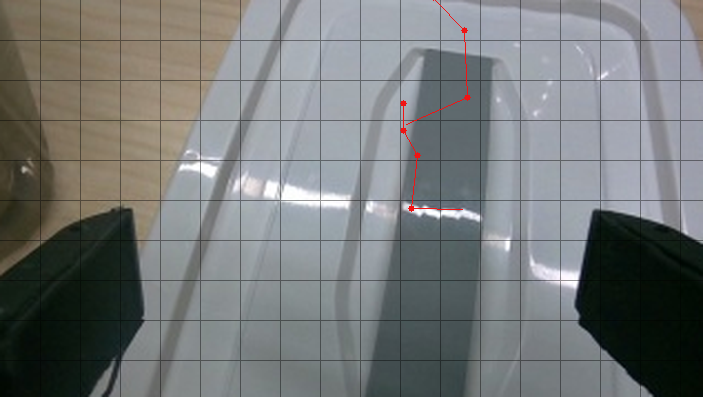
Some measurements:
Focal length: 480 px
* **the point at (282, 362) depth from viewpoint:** 13 cm
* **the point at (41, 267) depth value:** 6 cm
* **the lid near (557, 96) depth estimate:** 18 cm
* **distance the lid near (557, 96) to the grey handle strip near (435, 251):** 8 cm
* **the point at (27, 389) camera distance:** 6 cm
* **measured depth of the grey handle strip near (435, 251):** 14 cm
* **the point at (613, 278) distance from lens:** 8 cm
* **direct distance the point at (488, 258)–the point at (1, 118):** 18 cm
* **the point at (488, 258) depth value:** 15 cm
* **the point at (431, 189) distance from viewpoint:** 15 cm
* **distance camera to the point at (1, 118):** 17 cm
